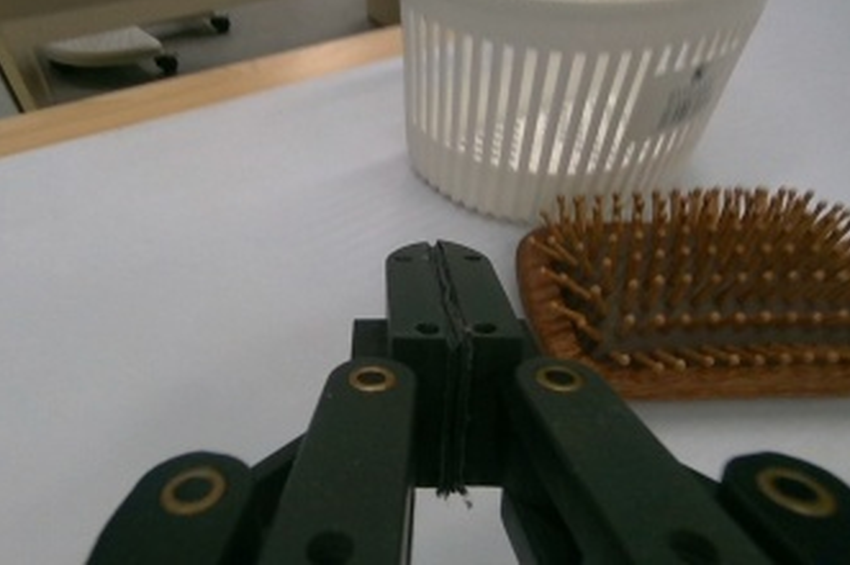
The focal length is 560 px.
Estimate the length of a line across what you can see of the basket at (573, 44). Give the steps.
Real span: about 12.9 cm
Edges: (407, 84), (725, 84)
Span in pixels = 725 - 407 = 318 px
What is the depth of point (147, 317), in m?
0.214
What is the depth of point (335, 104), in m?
0.339
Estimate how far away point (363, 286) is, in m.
0.225
